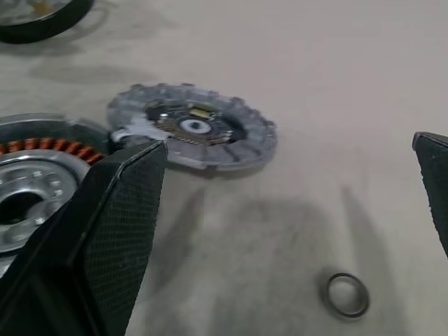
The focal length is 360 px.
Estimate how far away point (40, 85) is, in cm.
22.6
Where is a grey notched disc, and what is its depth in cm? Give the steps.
Pixel: (211, 131)
Edges: (110, 103), (274, 150)
Size in the image = sqrt((274 - 110)**2 + (150 - 103)**2) = 171 px
Actual size ~ 9.6 cm
Distance = focal length * actual size / size in the image = 360 * 9.6 / 171 = 20.2 cm
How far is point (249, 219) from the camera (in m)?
0.18
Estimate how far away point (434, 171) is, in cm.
9.0
